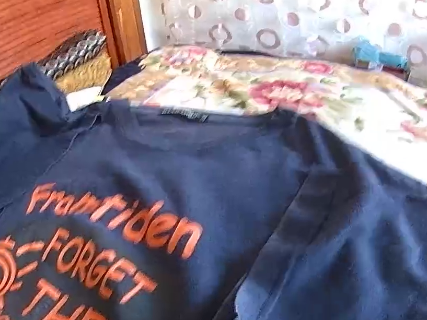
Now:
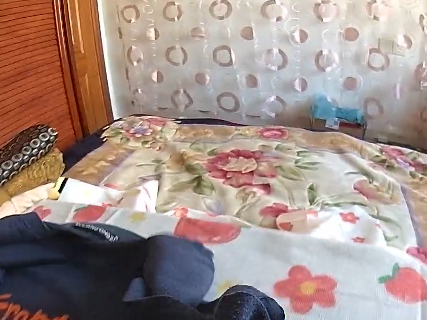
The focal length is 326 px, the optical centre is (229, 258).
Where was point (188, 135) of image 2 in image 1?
[230, 65]
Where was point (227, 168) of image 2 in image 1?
[271, 96]
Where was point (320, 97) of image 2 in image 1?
[363, 40]
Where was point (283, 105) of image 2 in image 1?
[325, 45]
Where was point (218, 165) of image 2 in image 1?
[262, 92]
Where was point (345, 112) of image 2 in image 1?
[388, 57]
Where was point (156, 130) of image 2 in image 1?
[196, 59]
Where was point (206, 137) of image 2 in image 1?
[248, 67]
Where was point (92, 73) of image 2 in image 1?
[126, 8]
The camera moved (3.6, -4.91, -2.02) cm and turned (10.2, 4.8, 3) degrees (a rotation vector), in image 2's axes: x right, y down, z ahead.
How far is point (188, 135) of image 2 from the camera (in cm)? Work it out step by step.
Match in image 1: (230, 65)
Lens distortion: too large to triangulate
Estimated depth ≈ 124.5 cm
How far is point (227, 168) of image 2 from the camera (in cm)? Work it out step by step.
Match in image 1: (271, 96)
Lens distortion: too large to triangulate
Estimated depth ≈ 99.7 cm
